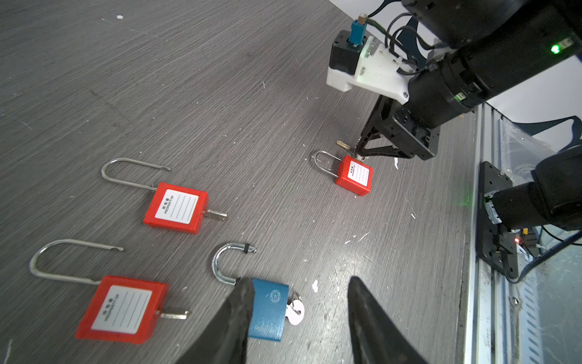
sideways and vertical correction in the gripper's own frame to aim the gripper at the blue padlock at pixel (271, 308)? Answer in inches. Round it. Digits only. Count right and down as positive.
-1, 4
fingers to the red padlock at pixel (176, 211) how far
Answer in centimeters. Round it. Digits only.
15
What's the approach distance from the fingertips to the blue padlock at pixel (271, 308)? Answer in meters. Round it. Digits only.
0.06
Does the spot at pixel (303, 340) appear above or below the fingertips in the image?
Below
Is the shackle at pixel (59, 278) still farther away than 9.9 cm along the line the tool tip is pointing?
No
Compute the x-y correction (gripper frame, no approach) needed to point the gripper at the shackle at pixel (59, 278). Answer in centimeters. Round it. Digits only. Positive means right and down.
-19, 6
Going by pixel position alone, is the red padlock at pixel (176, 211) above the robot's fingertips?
Yes
